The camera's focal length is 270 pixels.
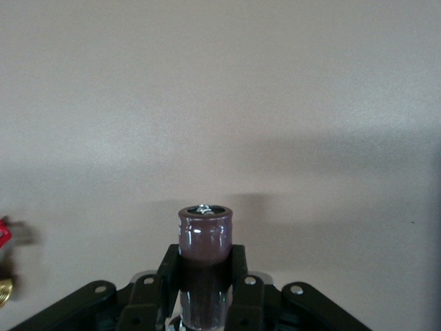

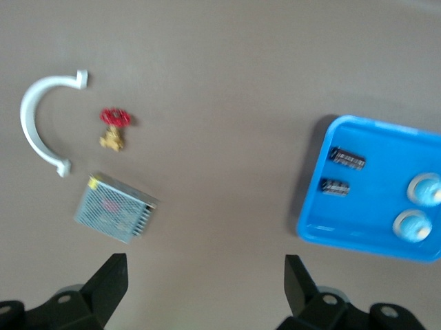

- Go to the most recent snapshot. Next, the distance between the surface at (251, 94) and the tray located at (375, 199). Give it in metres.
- The surface at (251, 94) and the tray located at (375, 199) are 0.345 m apart.
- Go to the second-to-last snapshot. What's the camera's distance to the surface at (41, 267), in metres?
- The surface at (41, 267) appears at a camera distance of 0.235 m.
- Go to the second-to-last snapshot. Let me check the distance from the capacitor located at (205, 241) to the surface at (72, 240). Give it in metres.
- The estimated distance from the surface at (72, 240) to the capacitor located at (205, 241) is 0.160 m.
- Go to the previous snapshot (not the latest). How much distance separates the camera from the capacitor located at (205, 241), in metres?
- The camera's distance to the capacitor located at (205, 241) comes out to 0.129 m.
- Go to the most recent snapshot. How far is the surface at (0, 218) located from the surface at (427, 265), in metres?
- A string stretched from the surface at (0, 218) to the surface at (427, 265) would measure 0.948 m.
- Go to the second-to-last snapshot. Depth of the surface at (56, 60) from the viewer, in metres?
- The depth of the surface at (56, 60) is 0.217 m.
